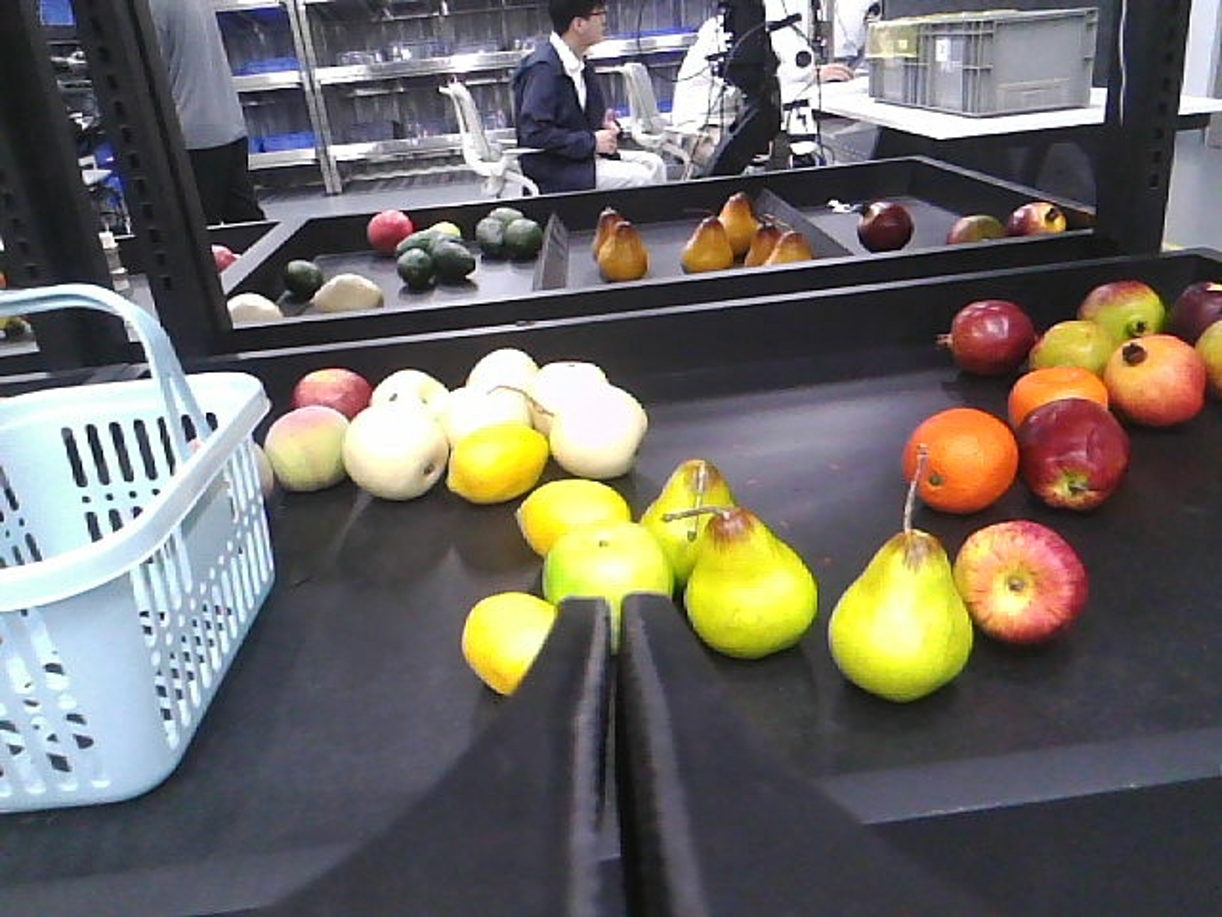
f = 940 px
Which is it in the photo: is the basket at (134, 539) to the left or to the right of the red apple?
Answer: left
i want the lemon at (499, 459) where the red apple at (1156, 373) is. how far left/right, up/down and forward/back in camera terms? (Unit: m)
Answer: 0.527 m to the right, then 0.069 m up, then 0.005 m forward
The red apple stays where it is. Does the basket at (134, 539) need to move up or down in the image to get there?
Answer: up
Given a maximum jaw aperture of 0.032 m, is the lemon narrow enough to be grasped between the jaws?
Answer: no
